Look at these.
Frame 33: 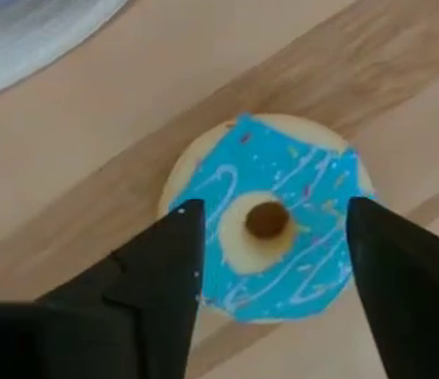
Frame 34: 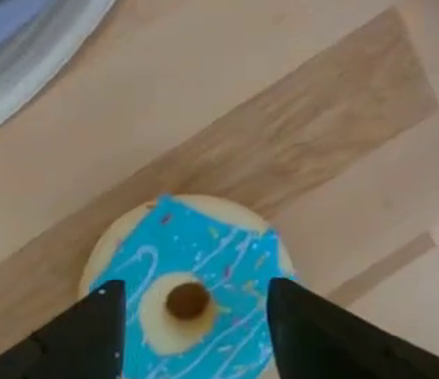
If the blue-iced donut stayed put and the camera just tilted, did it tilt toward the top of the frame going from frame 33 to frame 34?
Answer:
Yes
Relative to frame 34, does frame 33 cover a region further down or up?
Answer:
Down
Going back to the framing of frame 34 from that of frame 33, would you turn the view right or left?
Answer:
Right
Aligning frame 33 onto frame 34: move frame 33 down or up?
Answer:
Down
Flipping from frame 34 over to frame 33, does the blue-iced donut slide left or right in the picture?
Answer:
Right
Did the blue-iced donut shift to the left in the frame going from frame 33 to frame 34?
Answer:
Yes
